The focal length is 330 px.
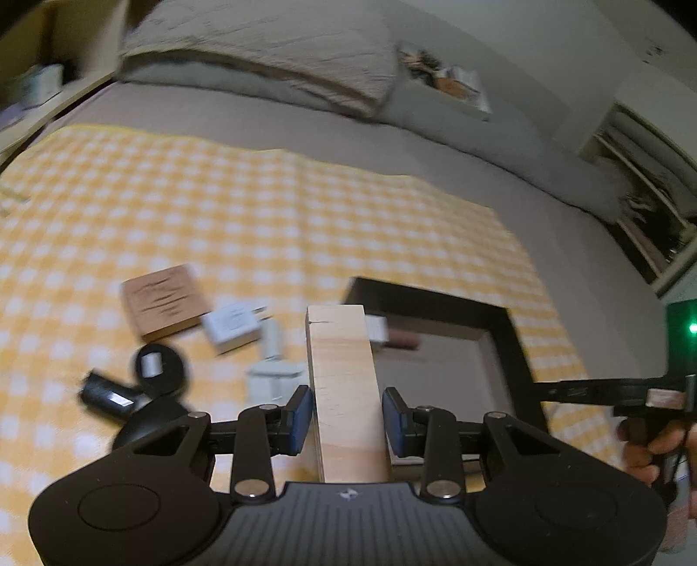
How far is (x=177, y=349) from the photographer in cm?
24.4

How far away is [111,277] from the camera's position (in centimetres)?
26.6

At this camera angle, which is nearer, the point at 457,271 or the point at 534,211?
the point at 457,271

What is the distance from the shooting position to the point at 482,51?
84.6cm

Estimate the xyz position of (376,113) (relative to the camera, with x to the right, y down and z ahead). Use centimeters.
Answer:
(8.0, -54.5, 76.5)

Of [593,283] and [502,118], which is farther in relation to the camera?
[502,118]

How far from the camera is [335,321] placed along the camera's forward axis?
0.15 m

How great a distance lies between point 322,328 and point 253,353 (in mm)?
158

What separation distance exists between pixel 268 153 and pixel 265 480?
21.61 inches

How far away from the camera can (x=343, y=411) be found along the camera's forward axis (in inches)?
5.11

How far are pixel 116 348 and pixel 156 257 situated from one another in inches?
4.63

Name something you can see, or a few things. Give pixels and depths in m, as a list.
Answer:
- pale wooden block (344, 383): 0.137 m

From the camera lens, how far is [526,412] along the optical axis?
286 millimetres

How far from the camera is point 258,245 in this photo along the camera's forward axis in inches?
14.72

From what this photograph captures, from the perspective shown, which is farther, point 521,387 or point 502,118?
point 502,118

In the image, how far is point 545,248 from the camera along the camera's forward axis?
0.68m

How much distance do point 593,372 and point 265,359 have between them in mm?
559

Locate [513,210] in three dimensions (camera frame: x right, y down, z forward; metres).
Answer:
(0.434, -0.269, 0.743)
